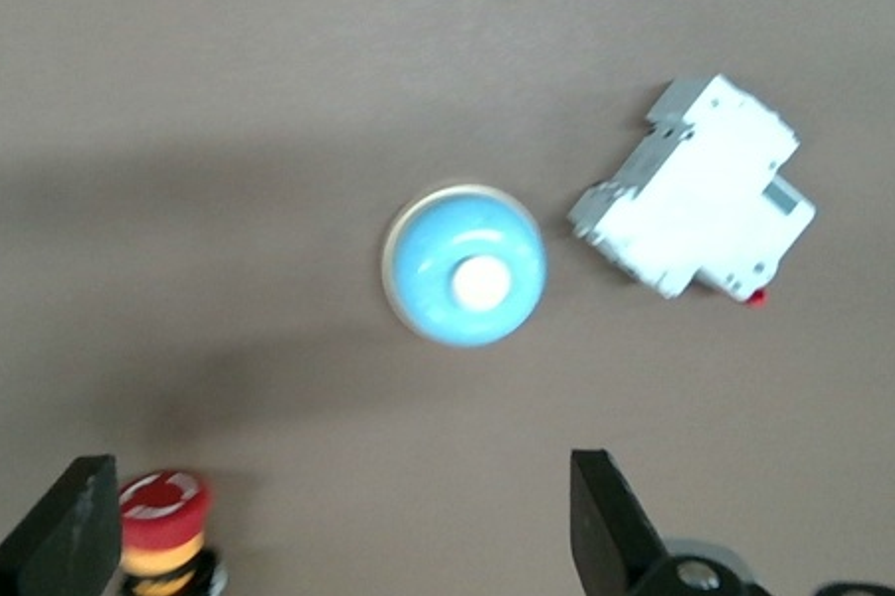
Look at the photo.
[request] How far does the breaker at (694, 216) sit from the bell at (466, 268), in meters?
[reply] 0.09m
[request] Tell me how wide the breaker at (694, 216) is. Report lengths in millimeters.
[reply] About 69mm.
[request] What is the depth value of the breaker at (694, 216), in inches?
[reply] About 11in from the camera.
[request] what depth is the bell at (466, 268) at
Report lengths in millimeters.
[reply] Roughly 274mm.
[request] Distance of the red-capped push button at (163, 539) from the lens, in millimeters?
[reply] The red-capped push button at (163, 539) sits about 283mm away.
